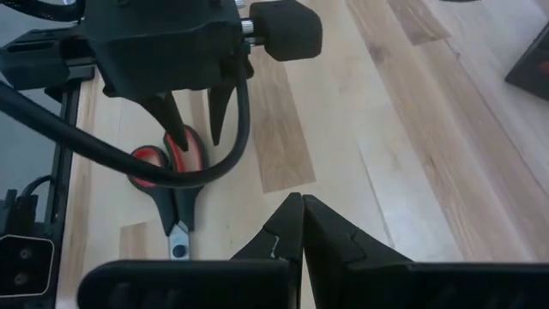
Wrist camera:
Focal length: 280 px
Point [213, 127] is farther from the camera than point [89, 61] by 55 mm.
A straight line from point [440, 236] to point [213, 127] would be 193 mm long.
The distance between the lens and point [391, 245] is 209 mm.
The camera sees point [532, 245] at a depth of 197 mm.
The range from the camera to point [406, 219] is 215 mm.
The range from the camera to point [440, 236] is 207 mm.
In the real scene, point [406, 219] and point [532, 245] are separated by 85 mm, point to point.
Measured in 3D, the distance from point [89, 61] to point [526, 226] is 318 mm.
